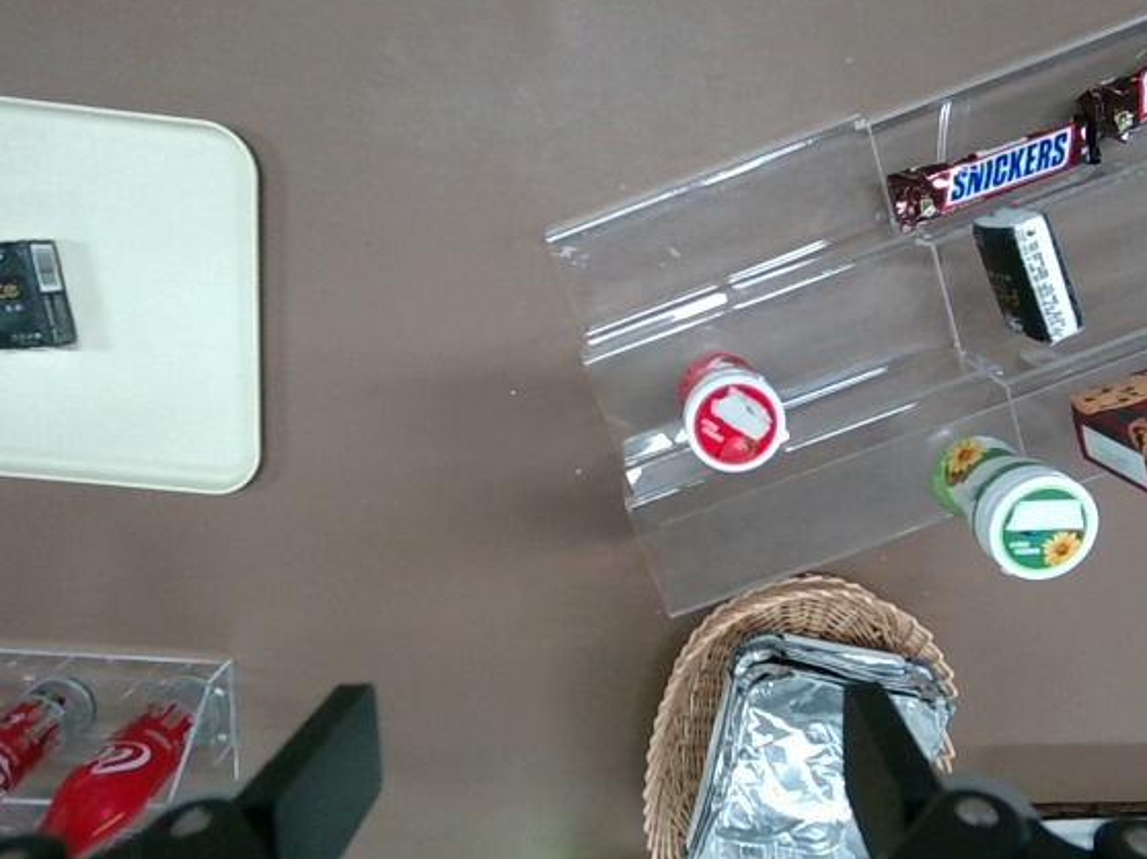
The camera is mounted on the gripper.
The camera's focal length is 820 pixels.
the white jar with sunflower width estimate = 5 centimetres
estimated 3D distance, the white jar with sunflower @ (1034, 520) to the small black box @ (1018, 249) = 15 centimetres
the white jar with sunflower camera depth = 37 centimetres
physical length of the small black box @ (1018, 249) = 8 centimetres
